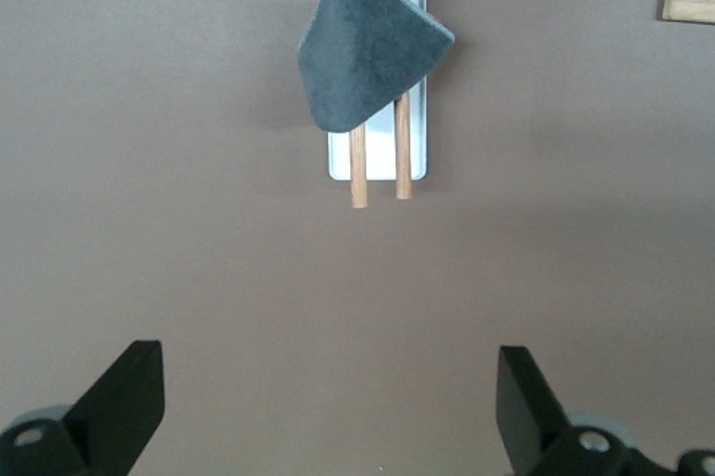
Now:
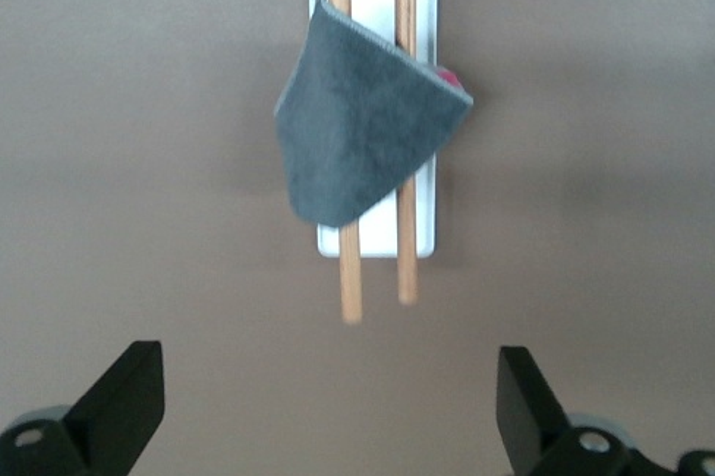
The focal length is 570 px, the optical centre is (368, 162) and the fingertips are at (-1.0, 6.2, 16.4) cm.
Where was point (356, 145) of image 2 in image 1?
[363, 61]
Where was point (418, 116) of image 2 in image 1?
[411, 44]
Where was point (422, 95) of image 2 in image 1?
[414, 28]
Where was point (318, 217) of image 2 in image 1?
[333, 121]
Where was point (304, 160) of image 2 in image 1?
[321, 79]
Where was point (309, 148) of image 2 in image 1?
[326, 68]
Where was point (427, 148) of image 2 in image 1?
[418, 69]
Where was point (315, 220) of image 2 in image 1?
[330, 127]
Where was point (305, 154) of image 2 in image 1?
[323, 74]
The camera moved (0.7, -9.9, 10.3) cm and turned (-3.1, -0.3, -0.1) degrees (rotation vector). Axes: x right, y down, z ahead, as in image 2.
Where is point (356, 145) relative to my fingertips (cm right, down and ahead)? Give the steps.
In image 1: (363, 61)
Lens distortion: small
Without the rotation = (363, 61) rotated by (3.1, 0.3, 0.1) degrees = (366, 29)
Shift in y = 29 - 145 = -116 px
Pixels from centre = 29 - 162 = -133 px
Depth = (focal length * move down - pixels from centre * move ahead) / shift = (570 * (-9.9) - (-133) * 10.3) / (-116) = (-5643 - (-1369.9)) / (-116) = -4273.1 / (-116) = 36.8 cm
Right of the camera = (x - centre x) * depth / focal length = (356 - 368) * 36.8 / 570 = -0.8 cm
Down from the camera = (y - centre y) * depth / focal length = (145 - 162) * 36.8 / 570 = -1.1 cm
From the fingertips = (right, down, depth) - fingertips = (-0.8, -1.1, 36.8) - (-1.0, 6.2, 16.4) = (0.2, -7.3, 20.4) cm
Between the fingers? no
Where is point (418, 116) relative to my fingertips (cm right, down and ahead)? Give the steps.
In image 1: (411, 44)
Lens distortion: small
Without the rotation = (411, 44) rotated by (3.1, 0.3, 0.1) degrees = (415, 11)
Shift in y = 11 - 116 = -105 px
Pixels from centre = 11 - 162 = -151 px
Depth = (focal length * move down - pixels from centre * move ahead) / shift = (570 * (-9.9) - (-151) * 10.3) / (-105) = (-5643 - (-1555.3)) / (-105) = -4087.7 / (-105) = 38.9 cm
Right of the camera = (x - centre x) * depth / focal length = (418 - 368) * 38.9 / 570 = 3.4 cm
Down from the camera = (y - centre y) * depth / focal length = (116 - 162) * 38.9 / 570 = -3.1 cm
From the fingertips = (right, down, depth) - fingertips = (3.4, -3.1, 38.9) - (-1.0, 6.2, 16.4) = (4.4, -9.3, 22.5) cm
Between the fingers? no
